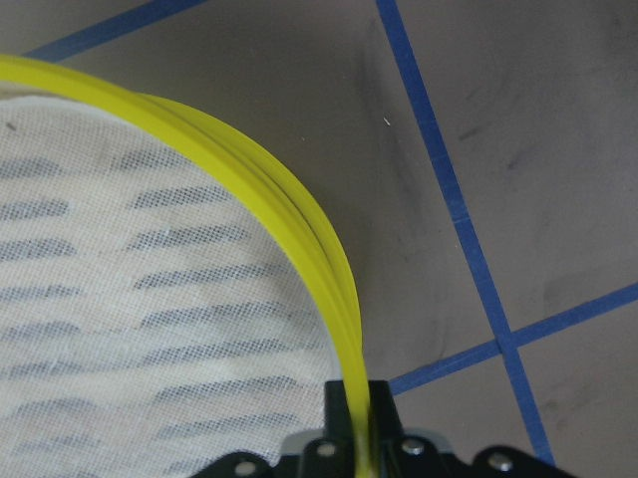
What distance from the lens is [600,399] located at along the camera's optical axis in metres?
0.27

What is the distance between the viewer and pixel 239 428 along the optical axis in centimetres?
16.7

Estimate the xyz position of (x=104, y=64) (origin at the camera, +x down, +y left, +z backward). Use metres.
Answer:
(-0.089, 0.114, -0.237)

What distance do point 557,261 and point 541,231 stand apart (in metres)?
0.02

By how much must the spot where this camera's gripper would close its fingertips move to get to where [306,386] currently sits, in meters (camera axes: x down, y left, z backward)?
(-0.007, 0.017, -0.003)

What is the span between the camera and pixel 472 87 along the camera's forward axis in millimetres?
247

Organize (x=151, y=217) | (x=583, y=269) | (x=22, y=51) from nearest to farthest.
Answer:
1. (x=151, y=217)
2. (x=22, y=51)
3. (x=583, y=269)

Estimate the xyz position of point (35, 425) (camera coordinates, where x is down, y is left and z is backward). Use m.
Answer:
(0.071, 0.108, -0.171)

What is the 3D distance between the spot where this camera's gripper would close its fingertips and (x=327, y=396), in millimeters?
20

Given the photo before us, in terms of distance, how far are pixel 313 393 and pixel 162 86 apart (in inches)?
6.88

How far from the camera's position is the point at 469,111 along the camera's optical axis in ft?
0.81

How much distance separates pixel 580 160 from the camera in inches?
10.02

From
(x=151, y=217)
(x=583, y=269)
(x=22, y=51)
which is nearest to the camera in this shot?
(x=151, y=217)

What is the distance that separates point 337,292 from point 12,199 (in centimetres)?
11.7

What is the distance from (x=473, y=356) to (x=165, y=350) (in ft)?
0.57

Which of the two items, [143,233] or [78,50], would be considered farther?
[78,50]

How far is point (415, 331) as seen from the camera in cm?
26.2

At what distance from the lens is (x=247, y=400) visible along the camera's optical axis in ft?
0.55

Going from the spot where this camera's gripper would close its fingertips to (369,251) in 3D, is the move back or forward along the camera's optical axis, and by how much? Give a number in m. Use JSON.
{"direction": "forward", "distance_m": 0.096}

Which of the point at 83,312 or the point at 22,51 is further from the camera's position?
the point at 22,51

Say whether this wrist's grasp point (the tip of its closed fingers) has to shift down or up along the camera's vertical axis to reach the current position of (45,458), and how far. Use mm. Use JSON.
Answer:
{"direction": "down", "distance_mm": 23}

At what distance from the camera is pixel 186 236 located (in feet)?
0.53

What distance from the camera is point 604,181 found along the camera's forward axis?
256 millimetres

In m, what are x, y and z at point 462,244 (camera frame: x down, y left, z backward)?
(0.005, -0.076, -0.257)

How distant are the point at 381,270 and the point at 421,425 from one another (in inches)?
3.78

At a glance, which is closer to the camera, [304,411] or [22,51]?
[304,411]

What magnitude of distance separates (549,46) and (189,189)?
0.21 meters
